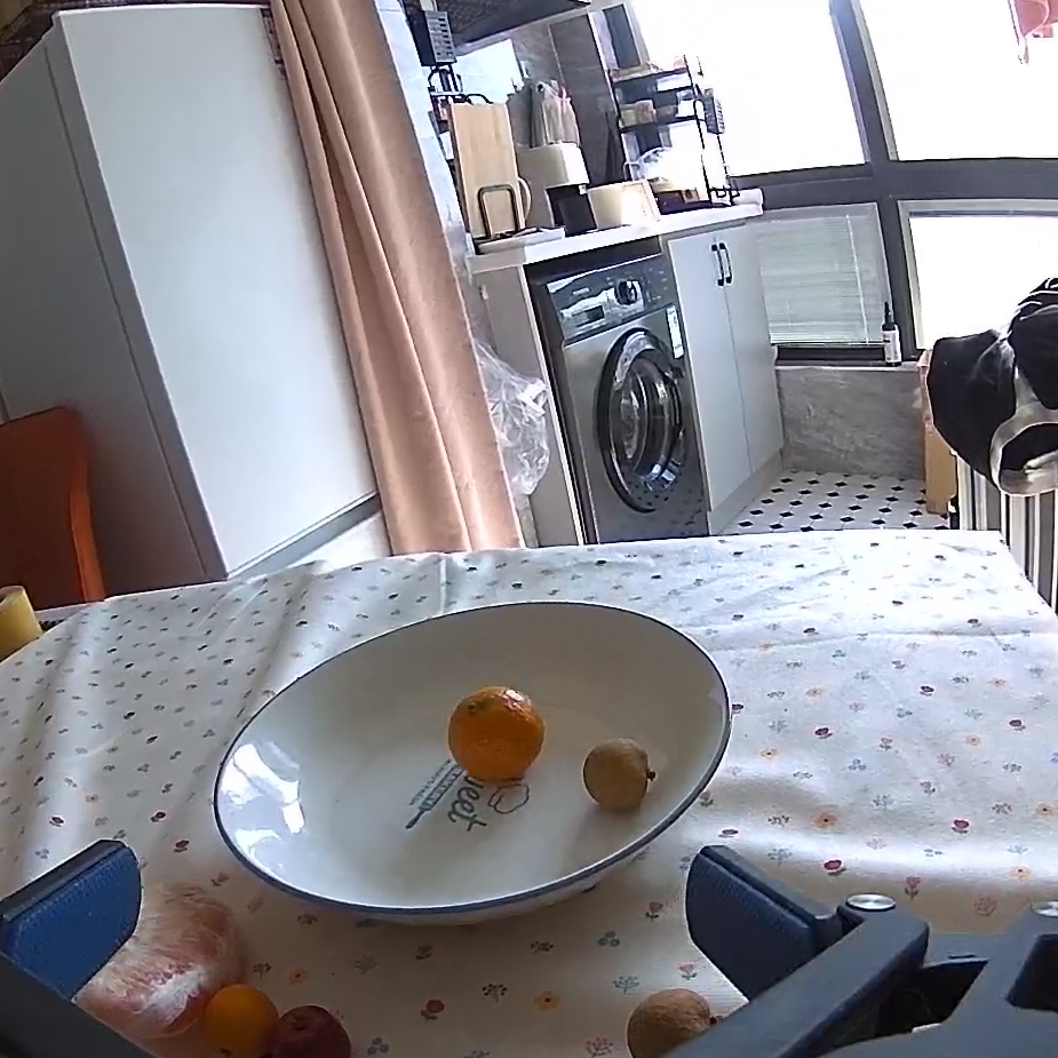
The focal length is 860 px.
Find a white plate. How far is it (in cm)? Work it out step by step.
Position in the image: (671, 678)
Edges: (215, 819), (729, 710)
Size in pixels = sqrt((729 - 215)^2 + (819 - 710)^2) = 525 px
True size ≈ 20.1 cm
Distance = focal length * true size / size in pixels = 860 * 20.1 / 525 = 32.9 cm
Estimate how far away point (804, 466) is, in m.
2.650
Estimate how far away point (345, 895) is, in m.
0.302
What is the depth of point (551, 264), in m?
1.658
